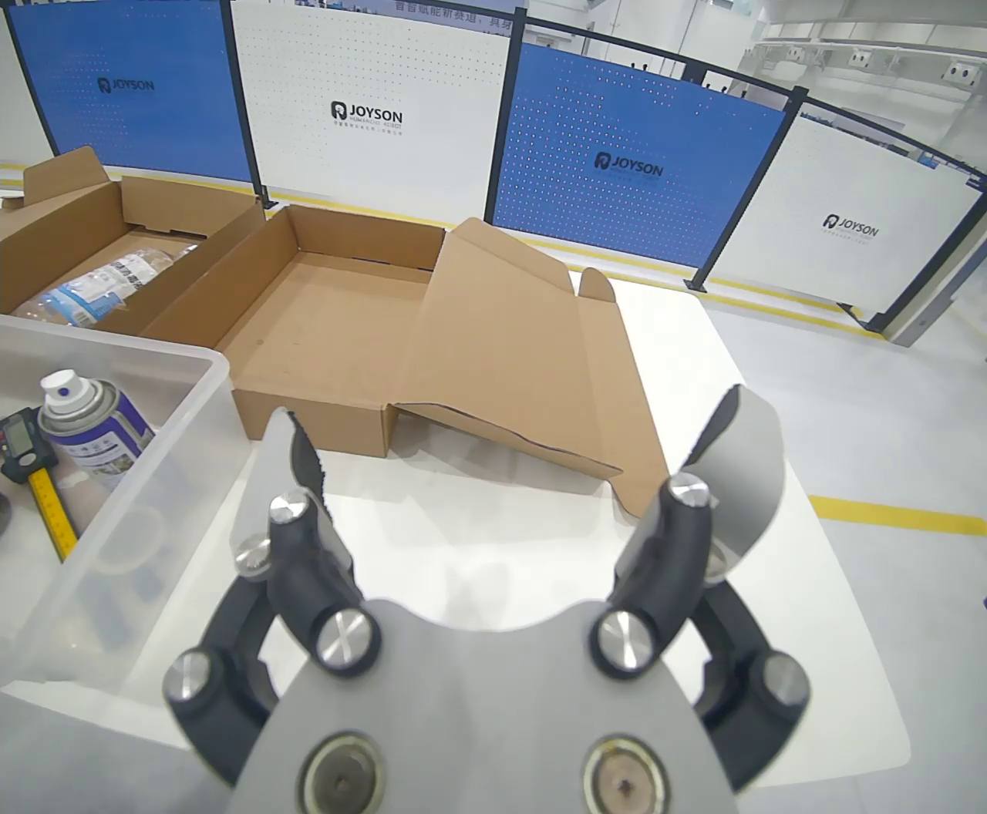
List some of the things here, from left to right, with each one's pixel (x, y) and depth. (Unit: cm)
1. open cardboard box: [346, 323], 42.8 cm
2. white partition panel: [375, 112], 201.6 cm
3. blue partition panel: [607, 155], 207.7 cm
4. white partition panel: [837, 215], 212.0 cm

